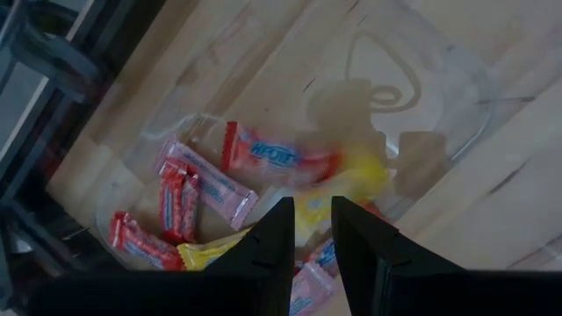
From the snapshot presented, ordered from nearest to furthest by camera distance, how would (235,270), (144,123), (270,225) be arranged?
(235,270), (270,225), (144,123)

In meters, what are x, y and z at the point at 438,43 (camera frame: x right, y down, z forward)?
(0.076, -0.057, 0.137)

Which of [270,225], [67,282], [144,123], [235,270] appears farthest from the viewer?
[144,123]

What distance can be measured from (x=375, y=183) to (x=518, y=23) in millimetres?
99

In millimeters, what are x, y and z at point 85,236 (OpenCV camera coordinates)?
(-135, 52, 192)

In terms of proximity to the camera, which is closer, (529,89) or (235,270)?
(235,270)

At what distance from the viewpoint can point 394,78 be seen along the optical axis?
5.66 inches

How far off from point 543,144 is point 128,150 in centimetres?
22.9

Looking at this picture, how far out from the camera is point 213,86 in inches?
6.39

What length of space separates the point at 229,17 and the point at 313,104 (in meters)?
0.066

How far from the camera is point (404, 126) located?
0.147 metres

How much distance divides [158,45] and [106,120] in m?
0.059

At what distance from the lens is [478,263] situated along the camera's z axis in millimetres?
152

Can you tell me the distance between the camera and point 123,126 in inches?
7.00

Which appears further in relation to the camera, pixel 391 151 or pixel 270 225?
pixel 391 151

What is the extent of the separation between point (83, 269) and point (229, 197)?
11.1cm

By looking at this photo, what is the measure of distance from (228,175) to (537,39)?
16.7 centimetres

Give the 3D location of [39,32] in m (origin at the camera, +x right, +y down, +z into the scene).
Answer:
(-0.127, -0.067, 0.146)

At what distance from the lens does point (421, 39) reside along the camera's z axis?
138 mm

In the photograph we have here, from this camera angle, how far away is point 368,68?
145mm

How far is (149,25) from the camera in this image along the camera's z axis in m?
0.163

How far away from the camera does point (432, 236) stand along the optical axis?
0.154 m
